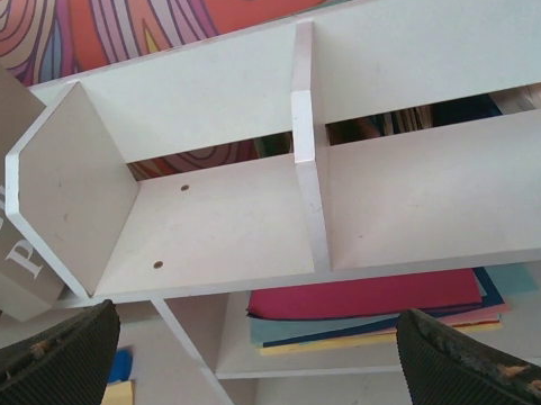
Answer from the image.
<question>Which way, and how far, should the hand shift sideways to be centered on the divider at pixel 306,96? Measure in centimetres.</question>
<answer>Right: 2.4 centimetres.</answer>
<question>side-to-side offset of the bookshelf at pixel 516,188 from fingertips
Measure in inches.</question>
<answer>Right: 6.8 inches.</answer>
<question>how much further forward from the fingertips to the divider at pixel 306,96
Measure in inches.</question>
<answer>About 5.4 inches.</answer>
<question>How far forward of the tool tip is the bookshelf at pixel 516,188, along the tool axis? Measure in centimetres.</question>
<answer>About 15.1 centimetres.</answer>
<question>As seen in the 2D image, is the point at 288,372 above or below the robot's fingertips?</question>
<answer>Below.</answer>
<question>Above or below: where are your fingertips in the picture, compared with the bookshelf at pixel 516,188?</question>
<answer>Below.</answer>
